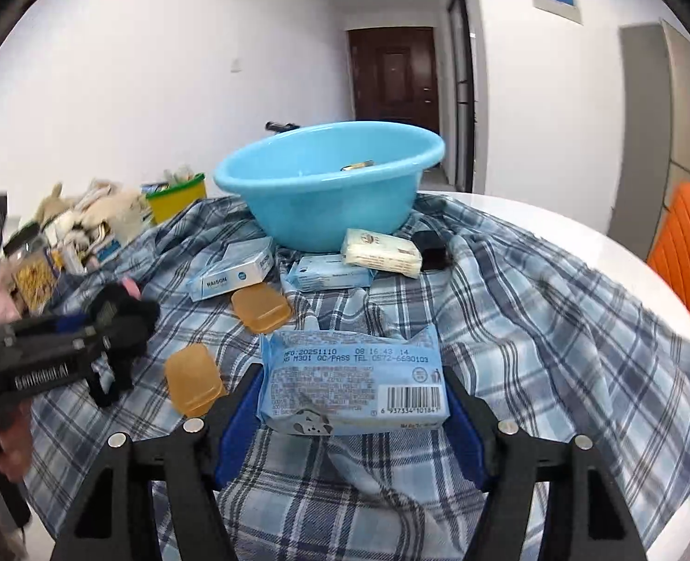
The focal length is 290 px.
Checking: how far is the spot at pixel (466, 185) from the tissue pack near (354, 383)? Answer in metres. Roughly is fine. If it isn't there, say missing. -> 2.79 metres.
